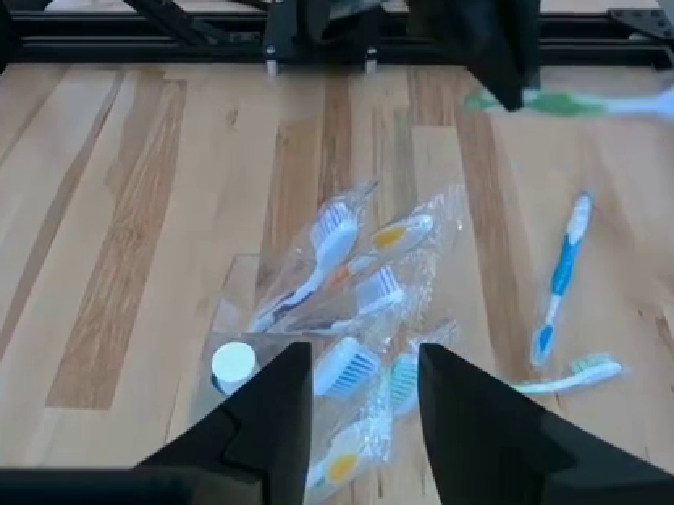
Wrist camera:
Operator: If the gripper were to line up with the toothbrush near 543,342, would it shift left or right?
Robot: right
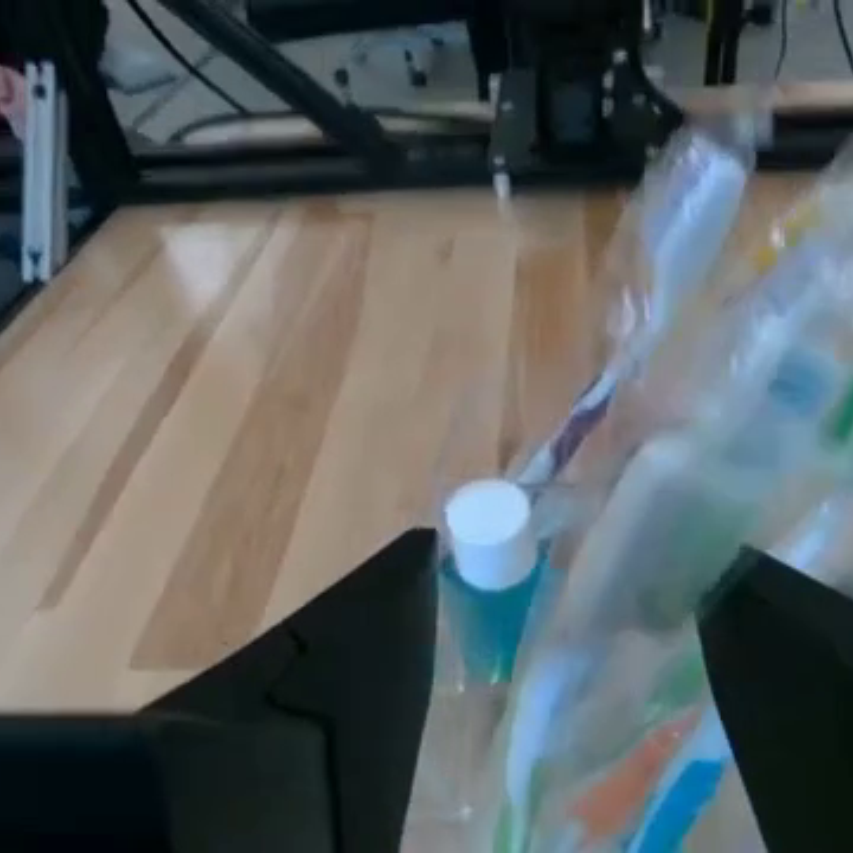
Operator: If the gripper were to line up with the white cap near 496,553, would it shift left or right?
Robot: left
